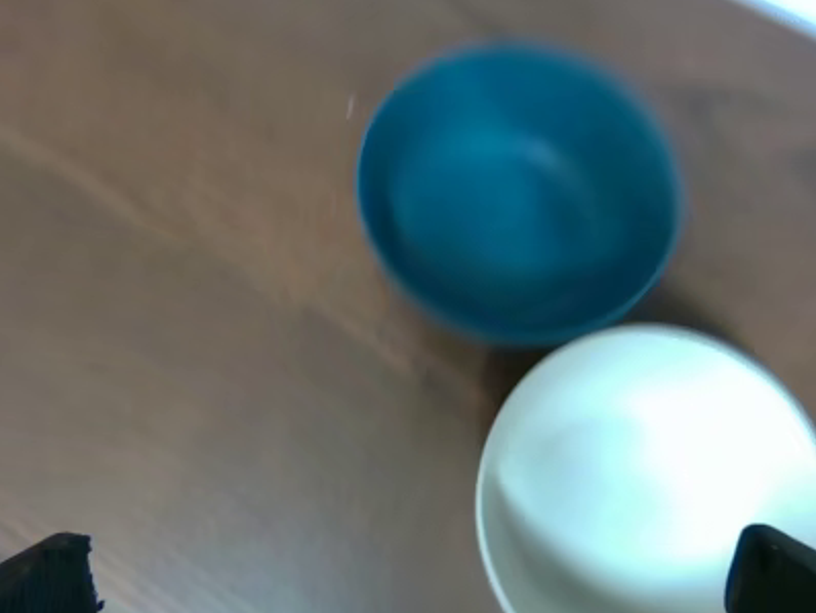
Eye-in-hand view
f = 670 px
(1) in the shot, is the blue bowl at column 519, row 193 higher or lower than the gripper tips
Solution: higher
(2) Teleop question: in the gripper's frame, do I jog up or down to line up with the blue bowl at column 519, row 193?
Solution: down
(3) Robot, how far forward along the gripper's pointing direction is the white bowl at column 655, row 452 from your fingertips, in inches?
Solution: approx. 9.1 inches
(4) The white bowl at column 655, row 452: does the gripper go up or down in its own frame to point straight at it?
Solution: down
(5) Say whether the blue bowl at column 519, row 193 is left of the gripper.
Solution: no
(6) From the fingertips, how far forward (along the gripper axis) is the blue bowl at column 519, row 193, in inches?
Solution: approx. 13.1 inches
